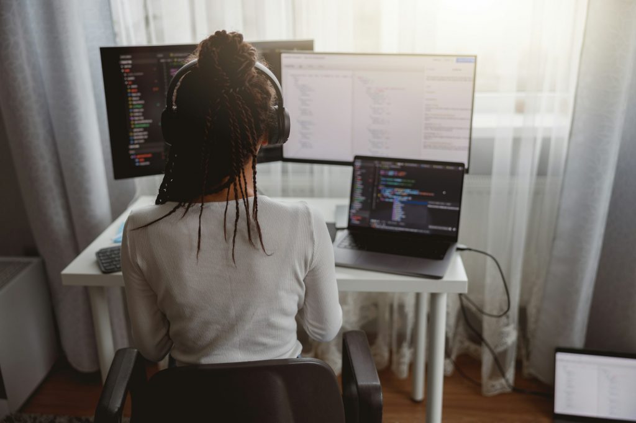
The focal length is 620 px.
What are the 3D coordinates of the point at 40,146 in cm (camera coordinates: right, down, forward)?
(-83, -20, 188)

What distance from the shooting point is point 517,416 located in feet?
6.44

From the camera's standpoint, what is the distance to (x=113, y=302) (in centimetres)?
208

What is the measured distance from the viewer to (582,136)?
5.86ft

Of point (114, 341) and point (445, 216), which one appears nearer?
point (445, 216)

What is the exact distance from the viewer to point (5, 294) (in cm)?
190

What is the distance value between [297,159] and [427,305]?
65cm

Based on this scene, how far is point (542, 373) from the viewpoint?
6.78 ft

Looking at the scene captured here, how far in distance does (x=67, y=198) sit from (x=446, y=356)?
4.49 ft

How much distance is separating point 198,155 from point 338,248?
64cm

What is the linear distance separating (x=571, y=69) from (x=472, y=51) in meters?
0.29

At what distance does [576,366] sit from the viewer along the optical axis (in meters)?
1.93

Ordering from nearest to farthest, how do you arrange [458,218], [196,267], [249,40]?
[196,267]
[458,218]
[249,40]

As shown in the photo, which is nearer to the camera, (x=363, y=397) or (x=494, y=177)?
(x=363, y=397)

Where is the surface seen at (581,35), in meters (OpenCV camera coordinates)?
(0.76, -0.51, 1.80)

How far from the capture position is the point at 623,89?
171cm

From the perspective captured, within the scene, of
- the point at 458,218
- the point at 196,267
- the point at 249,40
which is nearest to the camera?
the point at 196,267

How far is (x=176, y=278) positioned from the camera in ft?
3.47

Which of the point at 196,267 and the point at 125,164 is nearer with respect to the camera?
the point at 196,267

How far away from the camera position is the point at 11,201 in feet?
7.10

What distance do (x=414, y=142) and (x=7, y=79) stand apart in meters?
1.19

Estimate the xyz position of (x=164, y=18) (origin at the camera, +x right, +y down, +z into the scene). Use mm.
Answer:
(-465, -585, 1884)

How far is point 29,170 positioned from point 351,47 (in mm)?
1055
